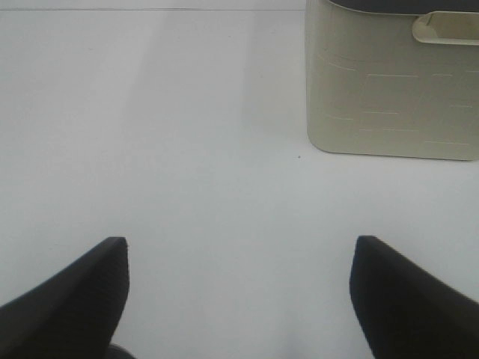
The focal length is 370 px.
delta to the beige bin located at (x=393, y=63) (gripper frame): right 14.5 cm, up 3.7 cm and forward 24.9 cm
